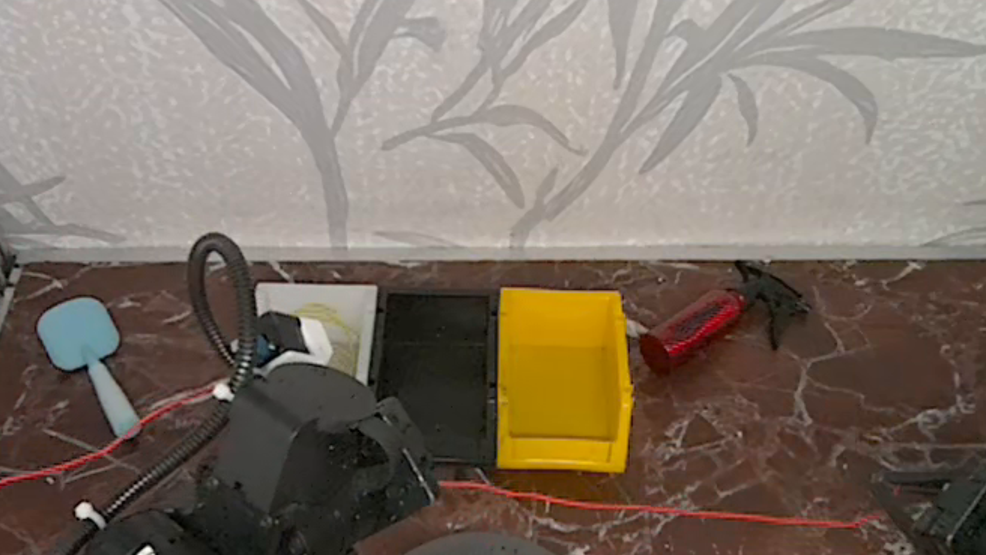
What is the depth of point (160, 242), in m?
1.270
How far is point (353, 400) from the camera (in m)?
0.557
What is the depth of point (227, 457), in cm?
54.2
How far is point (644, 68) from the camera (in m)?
1.104
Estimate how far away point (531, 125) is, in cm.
115.4
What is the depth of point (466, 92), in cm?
112.5
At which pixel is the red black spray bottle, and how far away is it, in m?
(683, 327), 1.127 m
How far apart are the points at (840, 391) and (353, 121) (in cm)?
57.1
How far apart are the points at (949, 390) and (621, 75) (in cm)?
46.3
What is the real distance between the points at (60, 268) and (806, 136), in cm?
82.9
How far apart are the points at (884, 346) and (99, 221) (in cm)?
86.9
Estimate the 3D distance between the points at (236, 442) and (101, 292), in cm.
74.2
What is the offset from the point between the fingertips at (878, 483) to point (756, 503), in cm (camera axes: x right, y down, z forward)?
-3.3, 4.5, 22.6
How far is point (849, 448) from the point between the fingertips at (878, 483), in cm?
26.5
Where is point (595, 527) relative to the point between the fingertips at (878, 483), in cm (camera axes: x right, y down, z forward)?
-18.7, 6.4, 20.3
